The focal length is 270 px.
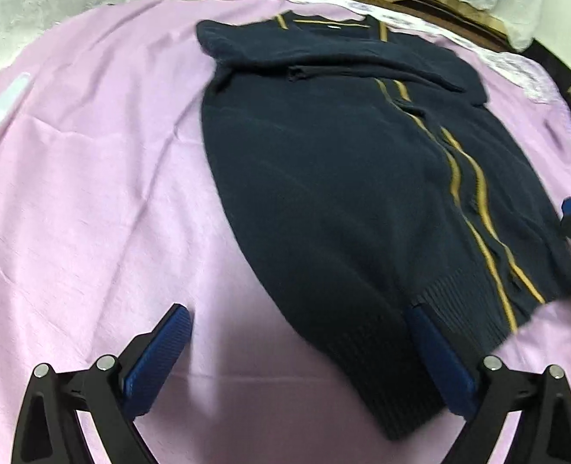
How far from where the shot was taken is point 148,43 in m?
0.24

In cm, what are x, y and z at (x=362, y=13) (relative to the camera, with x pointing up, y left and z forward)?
(36.6, -12.3, 31.7)

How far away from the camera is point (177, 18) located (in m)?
0.28

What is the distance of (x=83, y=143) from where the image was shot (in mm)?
160

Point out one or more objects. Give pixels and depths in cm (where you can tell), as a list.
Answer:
- ribbed hem (447, 321)
- pink sheet (86, 164): 15.2 cm
- cardigan (346, 190): 14.9 cm
- yellow-striped button band (471, 190)

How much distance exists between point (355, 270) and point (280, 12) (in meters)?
0.39

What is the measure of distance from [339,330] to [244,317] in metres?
0.05

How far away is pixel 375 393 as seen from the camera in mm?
102

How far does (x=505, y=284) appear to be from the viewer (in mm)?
126

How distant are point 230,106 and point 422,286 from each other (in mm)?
180

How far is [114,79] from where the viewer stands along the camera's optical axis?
200 millimetres

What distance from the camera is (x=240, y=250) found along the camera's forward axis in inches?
5.47

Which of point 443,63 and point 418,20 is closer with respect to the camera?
point 443,63

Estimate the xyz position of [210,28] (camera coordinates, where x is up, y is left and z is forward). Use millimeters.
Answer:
(241, 93, 239)

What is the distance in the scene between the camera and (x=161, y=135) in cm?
17.3

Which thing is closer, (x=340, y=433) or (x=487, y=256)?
(x=340, y=433)

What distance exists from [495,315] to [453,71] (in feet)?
1.09

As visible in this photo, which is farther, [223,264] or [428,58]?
[428,58]
